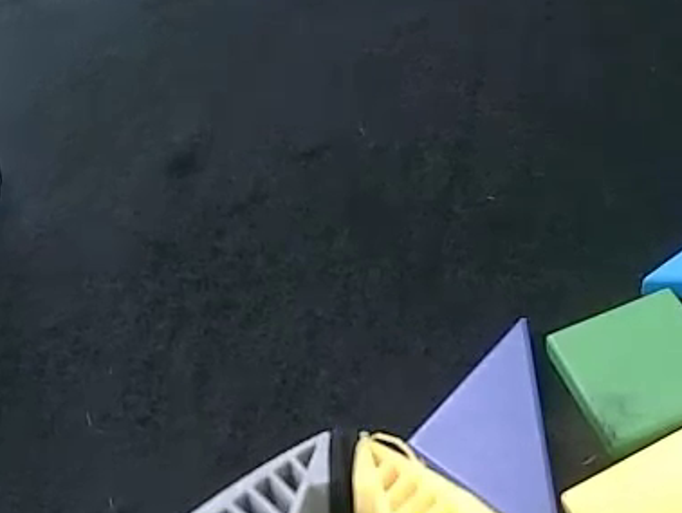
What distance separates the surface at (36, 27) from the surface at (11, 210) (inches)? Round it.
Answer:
4
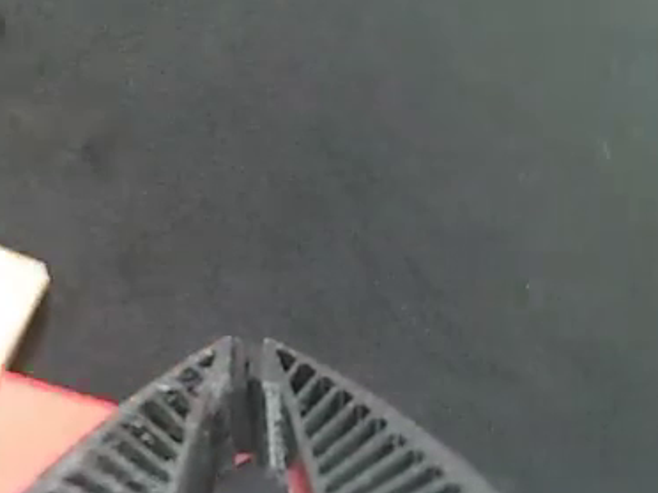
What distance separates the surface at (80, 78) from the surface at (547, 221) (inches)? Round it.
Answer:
7
